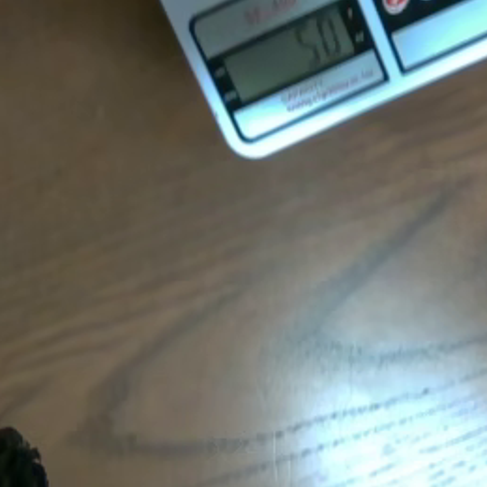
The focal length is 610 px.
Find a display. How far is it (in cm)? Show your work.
Pixel: (309, 44)
Opposite edges: (233, 81), (345, 28)
Size in pixels = √((345 - 233)² + (81 - 28)²) = 124 px
Actual size ≈ 5.1 cm
Depth = focal length · actual size / size in pixels = 610 · 5.1 / 124 = 25.1 cm
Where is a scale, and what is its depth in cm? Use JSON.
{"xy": [330, 14], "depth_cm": 24.9}
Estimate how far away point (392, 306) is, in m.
0.28
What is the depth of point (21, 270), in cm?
28.1
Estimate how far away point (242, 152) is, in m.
0.26
